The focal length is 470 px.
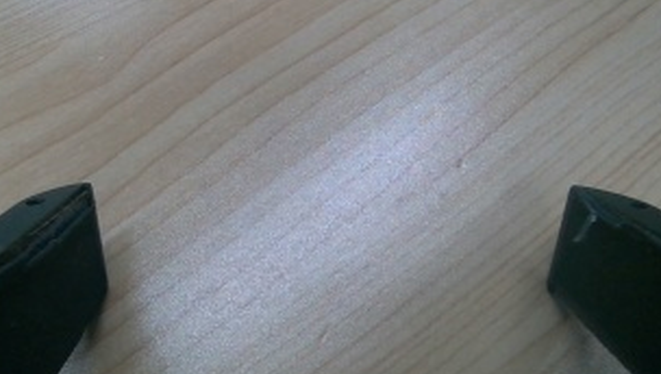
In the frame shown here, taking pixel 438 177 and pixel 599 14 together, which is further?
pixel 599 14

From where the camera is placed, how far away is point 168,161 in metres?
0.107

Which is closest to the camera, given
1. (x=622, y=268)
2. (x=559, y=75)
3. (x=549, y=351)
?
(x=622, y=268)

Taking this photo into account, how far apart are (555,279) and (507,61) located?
5.9cm

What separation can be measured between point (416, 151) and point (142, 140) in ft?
0.211

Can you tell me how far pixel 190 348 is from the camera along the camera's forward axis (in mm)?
89

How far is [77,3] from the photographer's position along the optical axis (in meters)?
0.125

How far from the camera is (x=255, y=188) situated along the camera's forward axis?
106 mm

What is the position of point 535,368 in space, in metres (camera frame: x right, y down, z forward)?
(0.040, 0.036, 0.094)

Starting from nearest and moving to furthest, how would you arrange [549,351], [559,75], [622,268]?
[622,268] < [549,351] < [559,75]

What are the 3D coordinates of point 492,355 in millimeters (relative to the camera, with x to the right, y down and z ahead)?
(32, 33, 94)

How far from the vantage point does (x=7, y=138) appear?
0.106 m

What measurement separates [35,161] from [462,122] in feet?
0.330

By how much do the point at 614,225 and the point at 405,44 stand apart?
2.86 inches

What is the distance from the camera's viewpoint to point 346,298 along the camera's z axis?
0.317 ft

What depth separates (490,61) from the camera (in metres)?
0.127

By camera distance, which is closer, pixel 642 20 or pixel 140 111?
pixel 140 111

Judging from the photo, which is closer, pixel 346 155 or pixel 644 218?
pixel 644 218

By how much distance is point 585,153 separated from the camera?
0.383ft

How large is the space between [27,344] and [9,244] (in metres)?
0.014

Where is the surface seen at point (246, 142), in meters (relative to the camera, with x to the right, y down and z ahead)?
(-0.020, -0.010, 0.111)

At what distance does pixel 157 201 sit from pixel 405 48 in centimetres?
7.4

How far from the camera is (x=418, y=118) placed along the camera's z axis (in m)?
0.117
